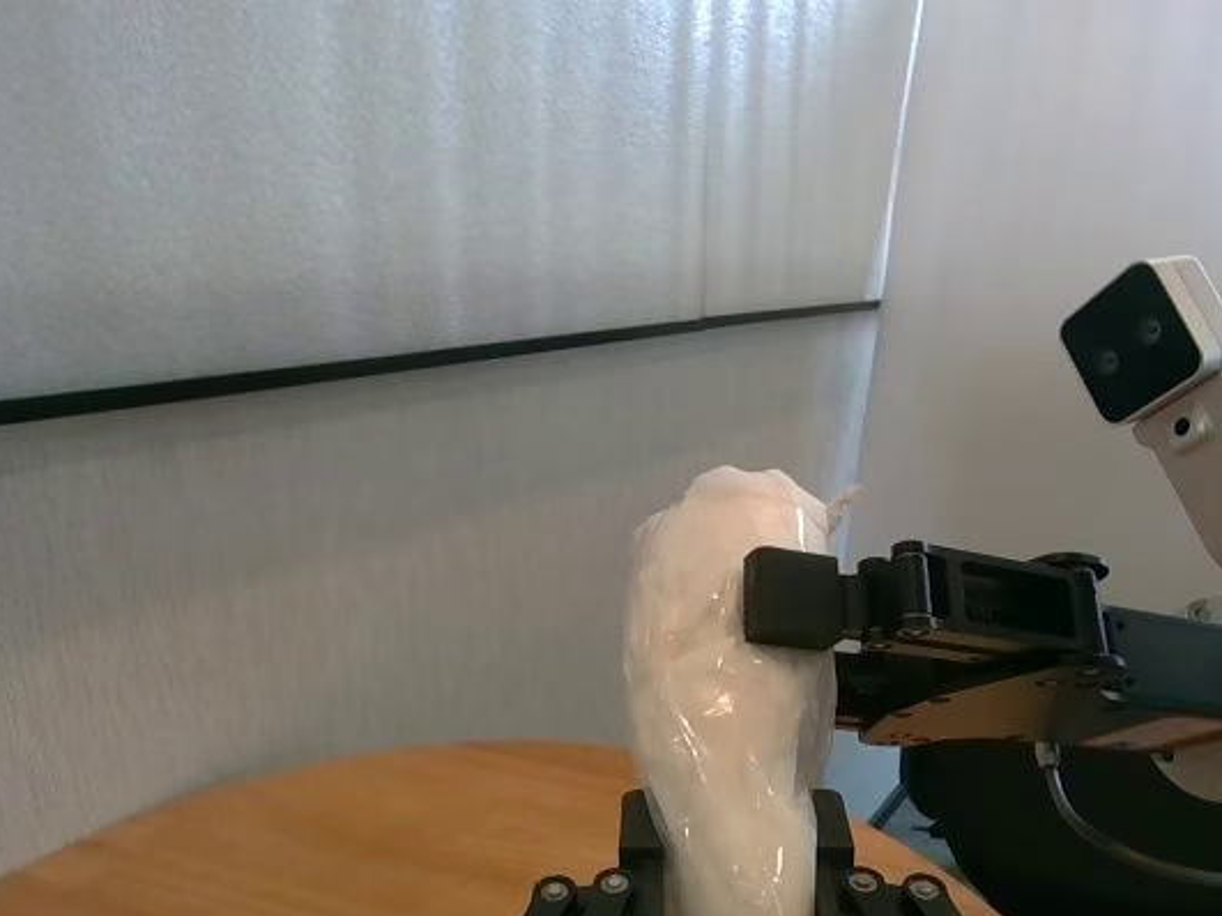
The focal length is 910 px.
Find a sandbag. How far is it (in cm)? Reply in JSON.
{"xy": [721, 689], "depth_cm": 16.8}
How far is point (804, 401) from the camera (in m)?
1.14
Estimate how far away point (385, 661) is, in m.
0.67
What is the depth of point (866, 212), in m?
1.14
